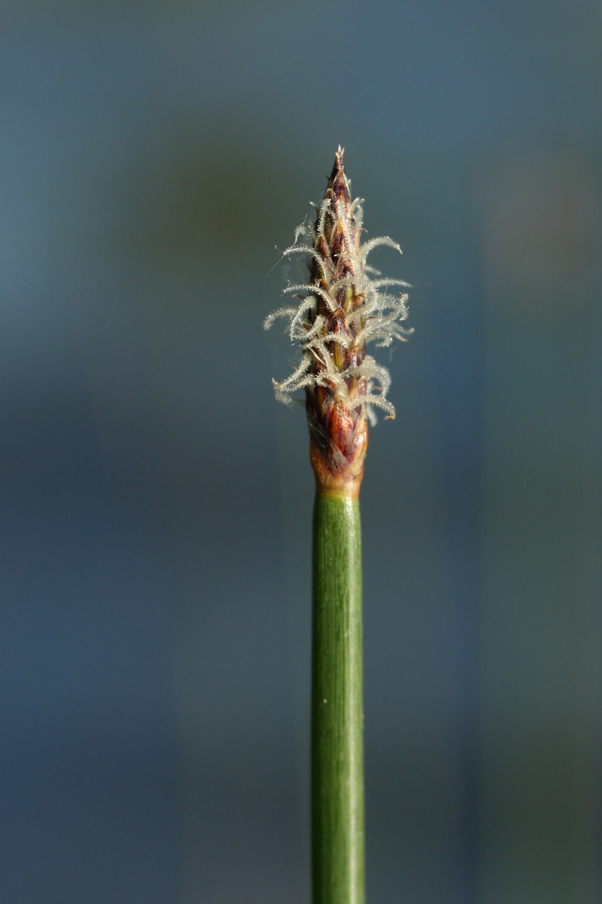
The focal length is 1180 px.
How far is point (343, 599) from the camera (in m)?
0.06
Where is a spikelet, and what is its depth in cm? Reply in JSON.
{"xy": [339, 334], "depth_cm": 6.5}
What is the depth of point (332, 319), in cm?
6.5
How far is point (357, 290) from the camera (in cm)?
6.5
